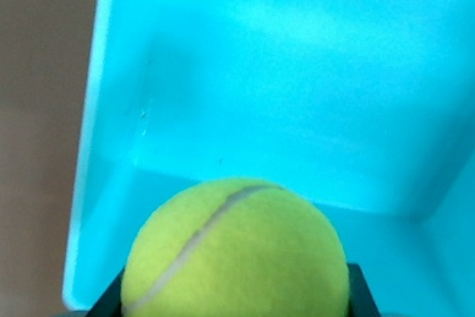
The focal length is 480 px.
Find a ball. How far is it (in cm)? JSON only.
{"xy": [235, 288], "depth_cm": 11.6}
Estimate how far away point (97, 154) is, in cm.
19.2
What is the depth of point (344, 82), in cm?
29.1
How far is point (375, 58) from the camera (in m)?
0.283
